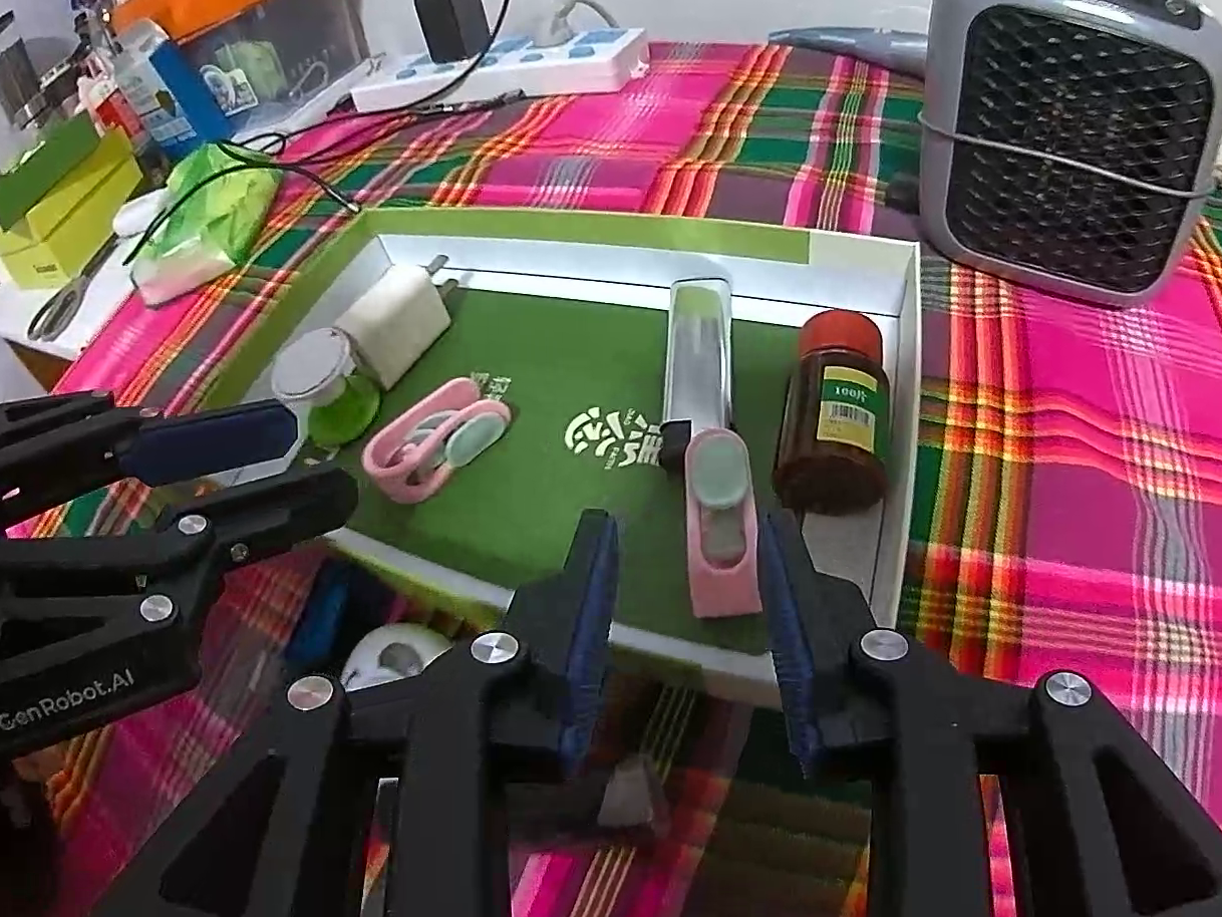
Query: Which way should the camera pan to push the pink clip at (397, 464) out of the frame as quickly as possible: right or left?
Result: right
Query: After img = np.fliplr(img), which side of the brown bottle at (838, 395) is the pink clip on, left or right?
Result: right
